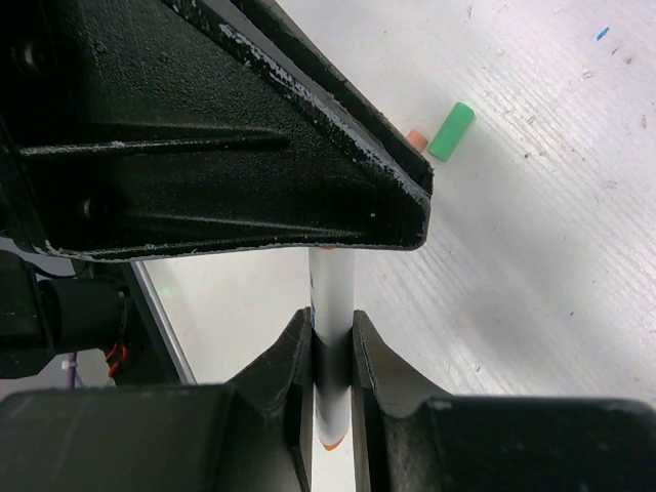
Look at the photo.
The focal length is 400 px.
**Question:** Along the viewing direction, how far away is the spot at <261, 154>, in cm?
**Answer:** I'd estimate 8cm.

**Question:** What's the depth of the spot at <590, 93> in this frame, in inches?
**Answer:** Roughly 7in.

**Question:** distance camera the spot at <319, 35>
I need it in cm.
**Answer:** It's roughly 27cm from the lens.

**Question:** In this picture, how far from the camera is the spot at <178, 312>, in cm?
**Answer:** I'd say 34cm.

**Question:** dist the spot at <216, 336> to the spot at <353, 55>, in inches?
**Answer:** 9in

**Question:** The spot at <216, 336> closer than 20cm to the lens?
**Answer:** No

